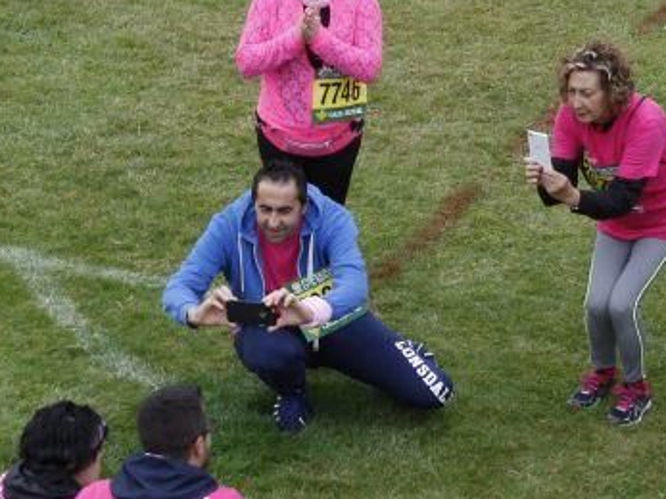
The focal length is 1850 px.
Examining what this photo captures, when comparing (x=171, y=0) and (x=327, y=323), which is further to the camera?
(x=171, y=0)

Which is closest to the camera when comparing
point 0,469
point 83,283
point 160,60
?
point 0,469

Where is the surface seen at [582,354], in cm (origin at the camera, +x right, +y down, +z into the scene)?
(118, 50, 874)

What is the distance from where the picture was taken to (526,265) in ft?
31.3

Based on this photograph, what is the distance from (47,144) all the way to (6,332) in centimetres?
215

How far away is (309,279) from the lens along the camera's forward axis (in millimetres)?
7795

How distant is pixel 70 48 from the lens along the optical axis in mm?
11829

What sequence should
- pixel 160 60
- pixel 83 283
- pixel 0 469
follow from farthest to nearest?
pixel 160 60 > pixel 83 283 > pixel 0 469

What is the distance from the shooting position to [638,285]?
314 inches

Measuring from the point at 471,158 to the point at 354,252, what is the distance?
2915mm

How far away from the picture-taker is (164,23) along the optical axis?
40.1ft

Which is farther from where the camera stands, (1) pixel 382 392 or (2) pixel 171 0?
(2) pixel 171 0

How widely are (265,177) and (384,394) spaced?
1.33m

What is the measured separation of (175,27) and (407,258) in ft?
10.9

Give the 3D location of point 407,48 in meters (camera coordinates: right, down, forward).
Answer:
(0.49, -1.30, 12.07)

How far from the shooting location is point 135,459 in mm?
5711

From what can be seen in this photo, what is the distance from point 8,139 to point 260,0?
2.57 meters

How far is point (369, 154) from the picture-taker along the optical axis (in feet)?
35.0

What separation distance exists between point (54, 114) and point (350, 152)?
277 centimetres

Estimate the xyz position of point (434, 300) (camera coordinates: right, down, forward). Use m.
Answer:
(0.51, 0.25, 9.18)

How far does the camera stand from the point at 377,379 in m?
8.03

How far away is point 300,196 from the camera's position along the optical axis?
7.62 meters

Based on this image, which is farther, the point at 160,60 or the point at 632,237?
the point at 160,60
